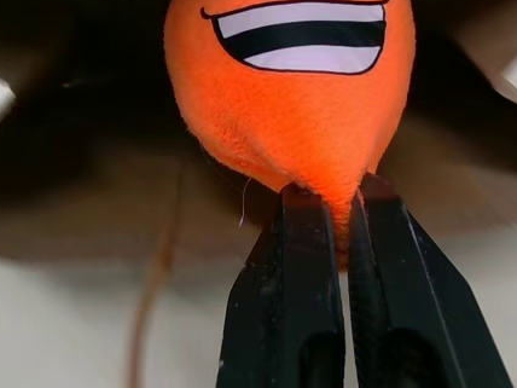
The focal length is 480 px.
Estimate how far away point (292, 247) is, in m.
0.07
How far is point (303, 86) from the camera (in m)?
0.10
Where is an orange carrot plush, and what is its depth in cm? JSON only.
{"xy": [289, 28], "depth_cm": 10.6}
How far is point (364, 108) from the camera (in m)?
0.10
